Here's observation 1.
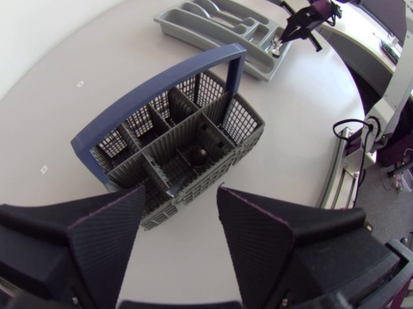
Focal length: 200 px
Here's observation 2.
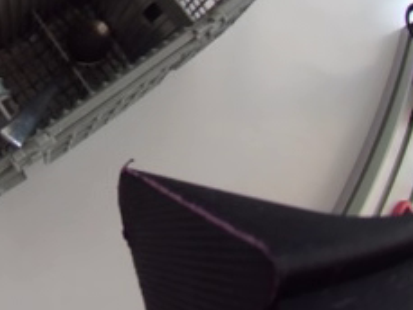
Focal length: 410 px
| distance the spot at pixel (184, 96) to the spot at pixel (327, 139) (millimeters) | 147 |
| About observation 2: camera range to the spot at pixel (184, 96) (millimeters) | 312 |
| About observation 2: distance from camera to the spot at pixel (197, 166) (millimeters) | 314 |
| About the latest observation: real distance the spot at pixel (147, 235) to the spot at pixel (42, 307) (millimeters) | 212 |
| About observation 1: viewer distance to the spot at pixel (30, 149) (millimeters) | 321 |
